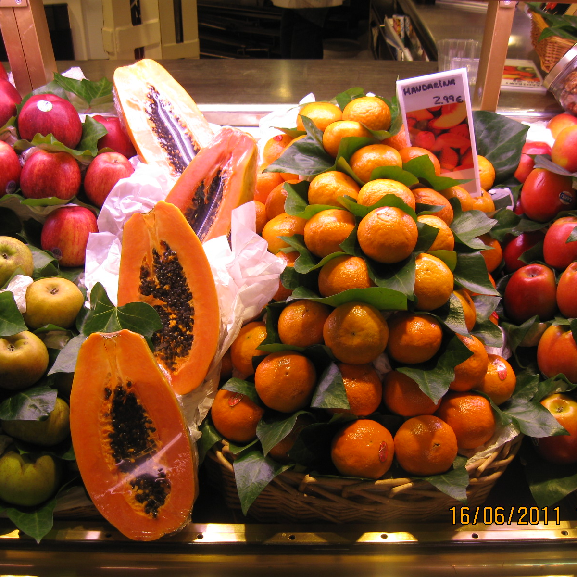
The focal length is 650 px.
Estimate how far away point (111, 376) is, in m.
0.66
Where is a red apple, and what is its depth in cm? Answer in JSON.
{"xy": [572, 427], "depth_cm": 74.4}
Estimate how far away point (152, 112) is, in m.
1.02
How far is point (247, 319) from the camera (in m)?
0.77
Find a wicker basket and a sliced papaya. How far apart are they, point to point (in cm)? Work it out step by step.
Wicker basket: at (356, 492), depth ~ 67.0 cm
Sliced papaya: at (131, 438), depth ~ 68.4 cm
Gap across the image ~ 24.1 cm
Depth gap = 68.4 - 67.0 = 1.4 cm
Distance = sqrt(gap across the image**2 + depth gap**2) = sqrt(24.1**2 + 1.4**2) = 24.1 cm
